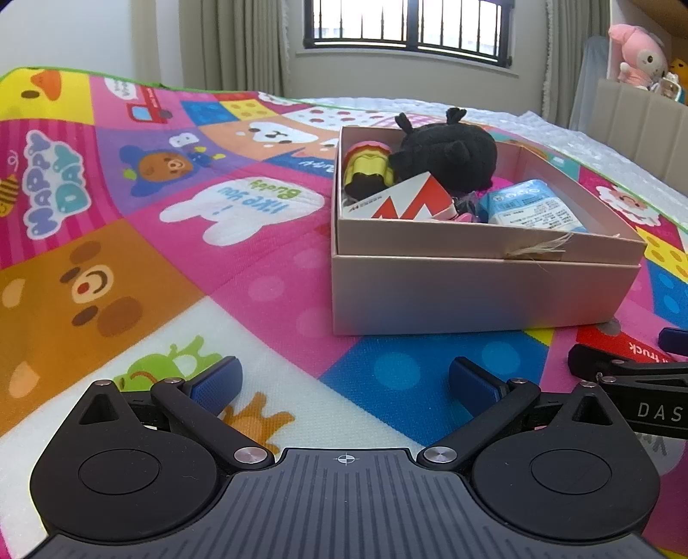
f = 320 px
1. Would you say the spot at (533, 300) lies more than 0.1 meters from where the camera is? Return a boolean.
True
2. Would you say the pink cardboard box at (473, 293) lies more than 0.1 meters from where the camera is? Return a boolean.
True
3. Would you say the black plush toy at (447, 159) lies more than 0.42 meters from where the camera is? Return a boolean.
False
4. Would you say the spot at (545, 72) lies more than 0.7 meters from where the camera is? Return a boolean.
True
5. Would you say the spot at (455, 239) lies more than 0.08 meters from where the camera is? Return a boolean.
True
